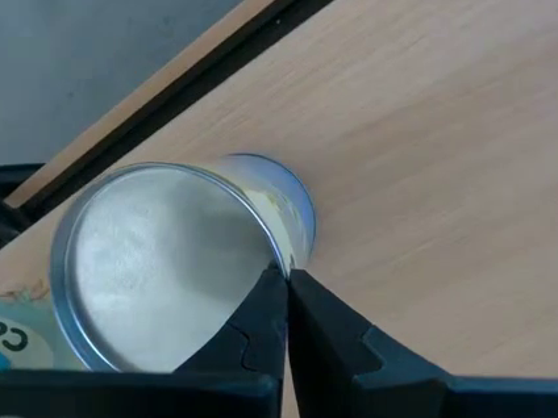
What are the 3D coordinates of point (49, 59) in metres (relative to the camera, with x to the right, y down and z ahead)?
(-0.681, -0.444, 1.208)

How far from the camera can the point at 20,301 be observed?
189 mm

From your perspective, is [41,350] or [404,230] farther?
[404,230]

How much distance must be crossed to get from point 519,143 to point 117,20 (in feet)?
3.988

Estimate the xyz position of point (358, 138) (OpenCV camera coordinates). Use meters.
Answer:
(0.036, -0.032, 0.199)

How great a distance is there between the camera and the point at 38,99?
4.045 feet

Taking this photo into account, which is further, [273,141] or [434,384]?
[273,141]

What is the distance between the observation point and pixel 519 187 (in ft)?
0.621

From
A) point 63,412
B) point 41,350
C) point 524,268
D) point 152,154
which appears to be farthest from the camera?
point 152,154

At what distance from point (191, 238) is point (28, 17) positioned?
141.8 cm

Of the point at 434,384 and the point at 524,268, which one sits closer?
the point at 434,384

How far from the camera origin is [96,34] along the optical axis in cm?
116.8

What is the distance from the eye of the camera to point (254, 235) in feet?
0.414

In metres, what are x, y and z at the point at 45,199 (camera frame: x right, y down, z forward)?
(-0.158, -0.007, 0.275)

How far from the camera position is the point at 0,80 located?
1.250 m

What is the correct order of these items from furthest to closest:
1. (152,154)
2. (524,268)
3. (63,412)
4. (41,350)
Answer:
(152,154)
(524,268)
(41,350)
(63,412)

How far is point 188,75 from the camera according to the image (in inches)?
9.28

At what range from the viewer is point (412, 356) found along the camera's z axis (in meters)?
0.065

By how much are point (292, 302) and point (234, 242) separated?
0.042m

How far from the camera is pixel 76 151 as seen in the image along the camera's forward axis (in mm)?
260

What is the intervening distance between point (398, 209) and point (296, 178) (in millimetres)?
48

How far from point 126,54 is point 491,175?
117.3 centimetres

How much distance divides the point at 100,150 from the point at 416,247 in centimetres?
19.0
